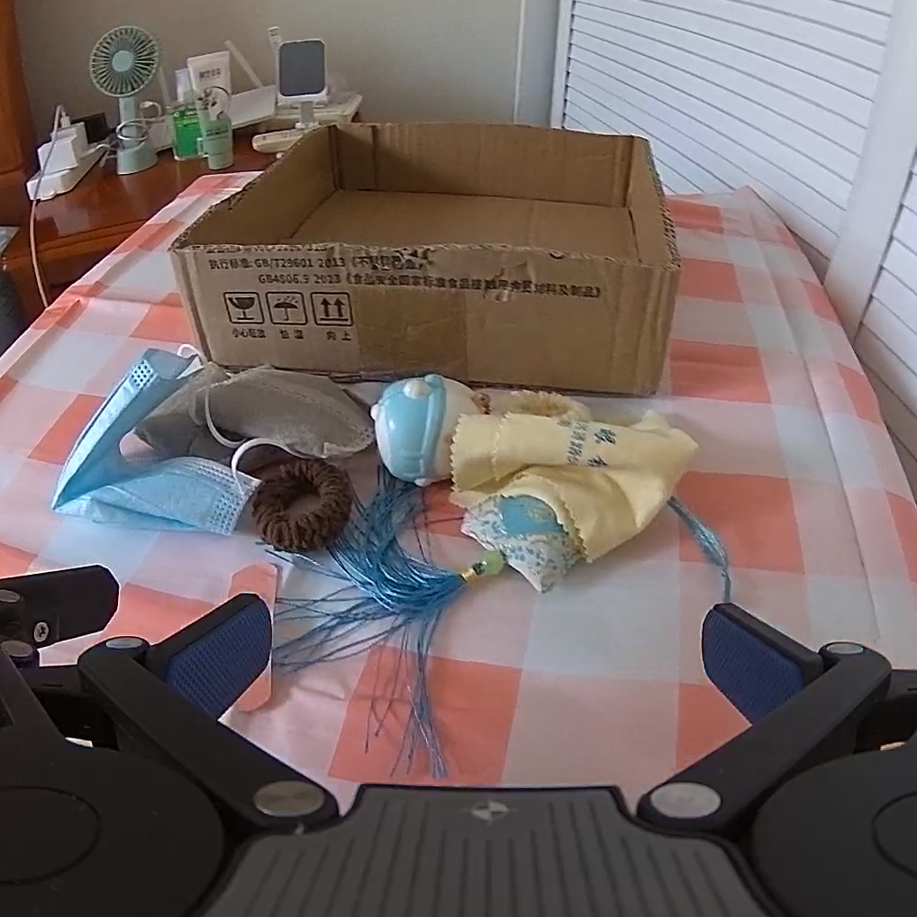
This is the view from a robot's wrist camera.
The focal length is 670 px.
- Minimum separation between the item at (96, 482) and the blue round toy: 2.1 inches
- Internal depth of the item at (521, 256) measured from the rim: 2.6 inches
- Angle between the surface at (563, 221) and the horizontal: 1°
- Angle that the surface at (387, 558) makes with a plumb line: 84°
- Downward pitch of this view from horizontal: 43°
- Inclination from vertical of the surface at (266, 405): 86°
